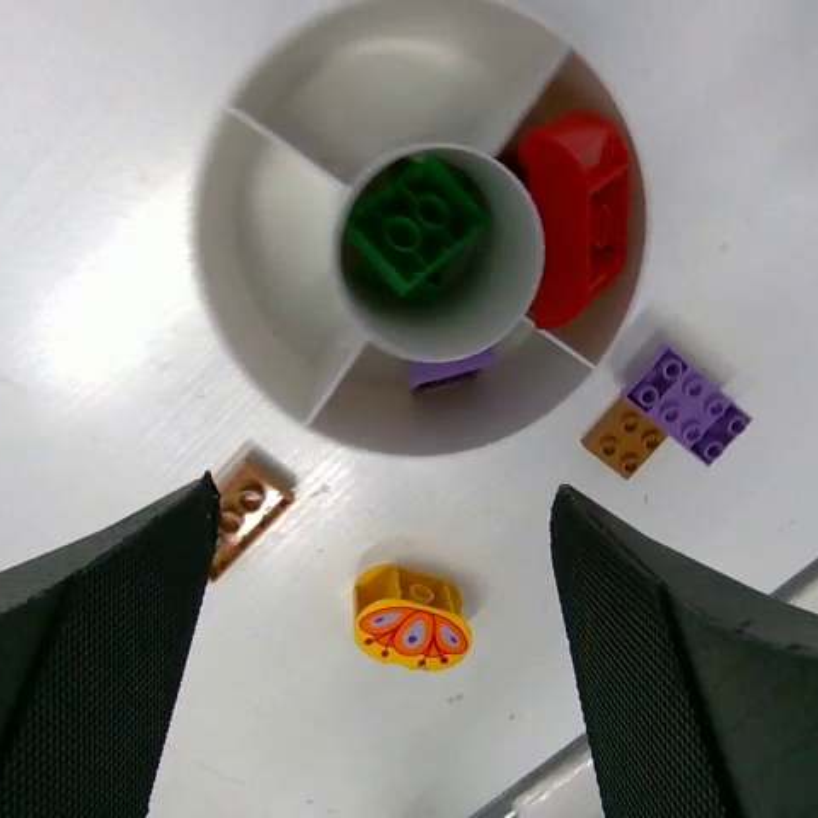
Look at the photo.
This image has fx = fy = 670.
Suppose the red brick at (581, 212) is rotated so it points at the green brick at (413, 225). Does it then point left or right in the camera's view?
Left
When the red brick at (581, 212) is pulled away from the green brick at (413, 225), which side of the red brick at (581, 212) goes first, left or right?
Right
